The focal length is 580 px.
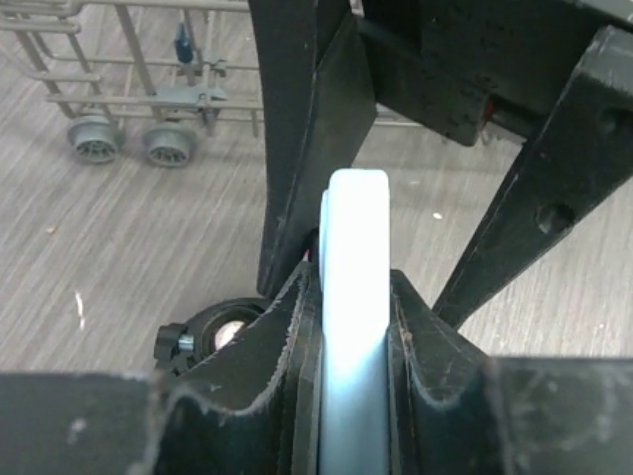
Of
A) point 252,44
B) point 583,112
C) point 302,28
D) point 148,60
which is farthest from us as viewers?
point 252,44

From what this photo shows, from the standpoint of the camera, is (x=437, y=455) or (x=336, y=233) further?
(x=336, y=233)

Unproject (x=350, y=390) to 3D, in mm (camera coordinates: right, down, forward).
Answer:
(6, 25, 96)

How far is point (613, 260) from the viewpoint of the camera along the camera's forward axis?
0.400 meters

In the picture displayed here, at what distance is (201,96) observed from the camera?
33.5 cm

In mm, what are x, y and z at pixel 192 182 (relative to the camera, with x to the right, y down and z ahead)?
(-84, -38, 401)

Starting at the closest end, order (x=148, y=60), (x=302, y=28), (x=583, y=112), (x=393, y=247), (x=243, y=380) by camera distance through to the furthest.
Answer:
1. (x=243, y=380)
2. (x=583, y=112)
3. (x=302, y=28)
4. (x=393, y=247)
5. (x=148, y=60)

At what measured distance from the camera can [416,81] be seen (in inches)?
6.59

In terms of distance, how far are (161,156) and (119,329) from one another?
11.5 centimetres

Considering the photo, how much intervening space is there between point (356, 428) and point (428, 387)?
0.094 ft

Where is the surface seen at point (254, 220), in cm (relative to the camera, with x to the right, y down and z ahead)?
(-4.1, -1.2, 39.3)

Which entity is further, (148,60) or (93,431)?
(148,60)

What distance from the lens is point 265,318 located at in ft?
0.351

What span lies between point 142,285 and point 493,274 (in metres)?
0.274

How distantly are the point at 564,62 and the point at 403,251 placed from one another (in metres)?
0.278

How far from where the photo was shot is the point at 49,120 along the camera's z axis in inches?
16.16

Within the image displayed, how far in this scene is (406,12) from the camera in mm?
150

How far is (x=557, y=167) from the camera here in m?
0.120

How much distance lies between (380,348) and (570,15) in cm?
7.2

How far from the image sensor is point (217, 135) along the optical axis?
41.6 centimetres

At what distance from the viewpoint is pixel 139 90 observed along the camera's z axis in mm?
422

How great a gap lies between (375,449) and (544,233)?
0.225 feet

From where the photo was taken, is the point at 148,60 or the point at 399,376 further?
the point at 148,60
